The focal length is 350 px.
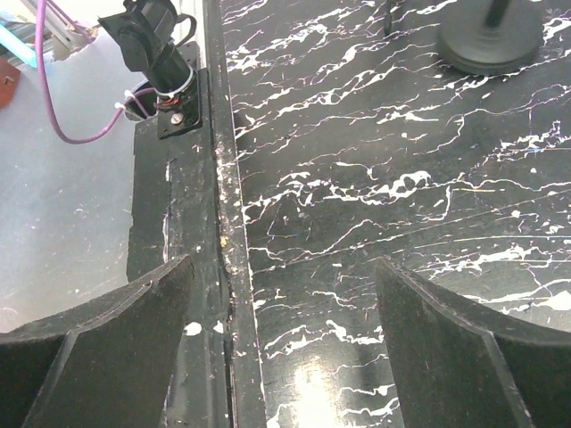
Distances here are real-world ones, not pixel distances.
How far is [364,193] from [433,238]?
0.08m

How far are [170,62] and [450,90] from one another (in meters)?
0.37

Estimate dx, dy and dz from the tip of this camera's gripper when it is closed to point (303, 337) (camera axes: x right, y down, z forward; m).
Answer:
(0.018, 0.089, 0.169)

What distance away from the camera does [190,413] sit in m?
0.32

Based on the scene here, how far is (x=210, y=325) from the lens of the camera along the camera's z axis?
35.5 centimetres

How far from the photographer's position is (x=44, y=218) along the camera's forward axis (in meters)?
0.51

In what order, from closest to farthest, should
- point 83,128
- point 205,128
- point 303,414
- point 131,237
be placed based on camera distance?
point 303,414 → point 131,237 → point 205,128 → point 83,128

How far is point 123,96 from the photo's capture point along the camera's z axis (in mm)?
588

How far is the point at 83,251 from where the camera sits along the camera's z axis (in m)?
0.45

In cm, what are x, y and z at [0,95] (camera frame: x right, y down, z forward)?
(-57.4, -24.5, 69.6)

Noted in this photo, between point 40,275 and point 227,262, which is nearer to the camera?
point 227,262

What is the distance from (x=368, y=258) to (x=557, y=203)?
6.69 inches

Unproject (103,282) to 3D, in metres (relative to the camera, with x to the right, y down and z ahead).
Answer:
(-0.219, 0.078, 0.419)

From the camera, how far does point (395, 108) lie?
15.83 inches

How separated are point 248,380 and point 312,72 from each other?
1.258 feet

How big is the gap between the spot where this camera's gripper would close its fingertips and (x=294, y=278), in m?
0.20

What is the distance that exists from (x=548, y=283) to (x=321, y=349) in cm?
19.3

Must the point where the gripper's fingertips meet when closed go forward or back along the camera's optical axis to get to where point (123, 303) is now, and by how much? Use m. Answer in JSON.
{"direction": "back", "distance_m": 0.058}

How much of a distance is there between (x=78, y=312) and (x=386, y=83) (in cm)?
42.2

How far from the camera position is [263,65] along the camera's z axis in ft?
1.67

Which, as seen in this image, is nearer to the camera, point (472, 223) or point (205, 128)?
point (472, 223)

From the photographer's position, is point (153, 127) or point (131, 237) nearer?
point (131, 237)

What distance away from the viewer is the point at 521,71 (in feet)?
1.22

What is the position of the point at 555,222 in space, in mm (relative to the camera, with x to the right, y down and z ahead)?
(231, 4, 296)

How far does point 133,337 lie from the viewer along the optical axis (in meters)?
0.09

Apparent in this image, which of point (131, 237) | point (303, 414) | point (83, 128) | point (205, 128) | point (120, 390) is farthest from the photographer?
point (83, 128)

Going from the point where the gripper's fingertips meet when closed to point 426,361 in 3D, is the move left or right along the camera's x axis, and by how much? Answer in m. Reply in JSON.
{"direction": "right", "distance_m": 0.039}
